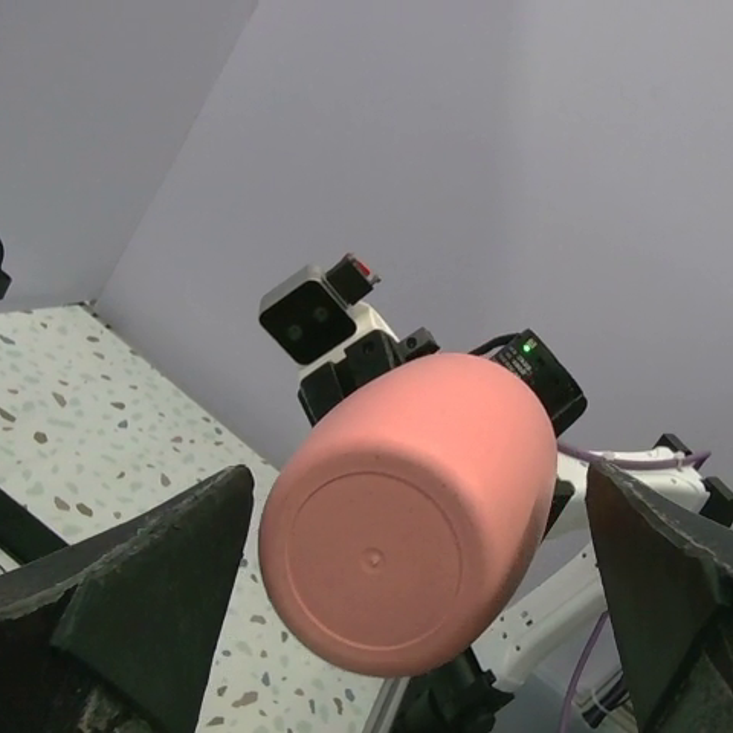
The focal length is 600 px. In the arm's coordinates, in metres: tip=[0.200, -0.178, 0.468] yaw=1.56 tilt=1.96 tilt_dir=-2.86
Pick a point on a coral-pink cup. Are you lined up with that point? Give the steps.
Coral-pink cup: at (406, 510)
Going straight down, the gripper lands at: (419, 469)
Error right in the picture ≈ -0.006 m
Error up in the picture ≈ -0.029 m
Picture right, in the arm's axes = (cos(yaw), sin(yaw)) = (cos(1.56), sin(1.56)) = (0.011, 1.000)
Picture up, in the arm's axes = (-sin(yaw), cos(yaw)) = (-1.000, 0.011)
Move = error right × picture right + error up × picture up = -0.006 × (0.011, 1.000) + (-0.029) × (-1.000, 0.011) = (0.029, -0.006) m
Target = tip + move = (0.200, -0.178) + (0.029, -0.006) = (0.229, -0.184) m
Distance to move = √(0.029² + (-0.006)²) = 0.030 m
Lined up (within 0.02 m)? 0.030 ≥ 0.02, so no
